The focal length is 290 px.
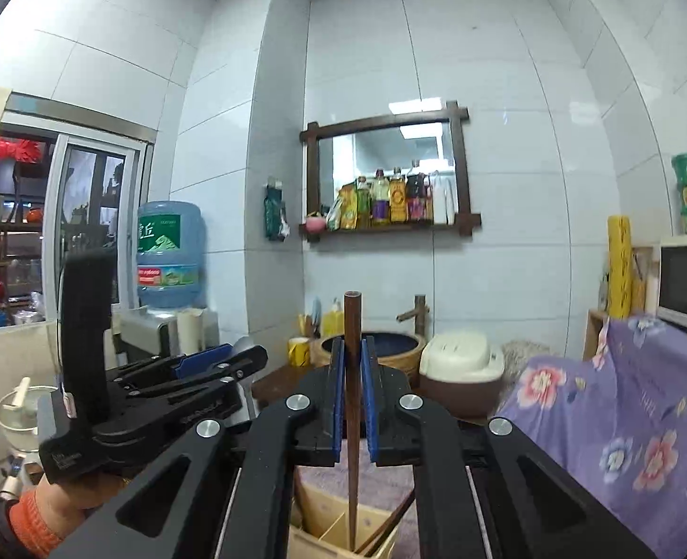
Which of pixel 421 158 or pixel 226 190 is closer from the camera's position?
pixel 226 190

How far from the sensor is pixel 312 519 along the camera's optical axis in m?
0.28

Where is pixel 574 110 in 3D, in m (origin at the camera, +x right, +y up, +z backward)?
(1.017, 0.740, -0.812)

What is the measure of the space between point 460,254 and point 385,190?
15.44 inches

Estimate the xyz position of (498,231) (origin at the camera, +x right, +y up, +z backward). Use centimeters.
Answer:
(60.7, 18.6, -101.5)

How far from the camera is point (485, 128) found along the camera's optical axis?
0.99m

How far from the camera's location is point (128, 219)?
96.6 cm

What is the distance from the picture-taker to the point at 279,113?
1107 millimetres

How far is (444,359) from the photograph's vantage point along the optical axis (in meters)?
0.67

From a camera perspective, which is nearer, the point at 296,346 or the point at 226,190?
the point at 226,190

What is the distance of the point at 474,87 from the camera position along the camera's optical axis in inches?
38.72

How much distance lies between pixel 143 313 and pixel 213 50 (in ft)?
4.30

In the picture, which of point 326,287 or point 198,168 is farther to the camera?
point 326,287

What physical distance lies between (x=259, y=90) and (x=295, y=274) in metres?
0.81

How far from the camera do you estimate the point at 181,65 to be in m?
1.03

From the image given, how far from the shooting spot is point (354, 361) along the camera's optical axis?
0.391ft

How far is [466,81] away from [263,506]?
1.44 m

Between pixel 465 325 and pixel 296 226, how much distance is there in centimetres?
83.9

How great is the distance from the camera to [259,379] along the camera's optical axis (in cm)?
100.2

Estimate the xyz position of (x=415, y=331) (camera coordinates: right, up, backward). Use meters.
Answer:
(0.276, -0.200, -1.088)

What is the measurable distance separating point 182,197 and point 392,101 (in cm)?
103.3
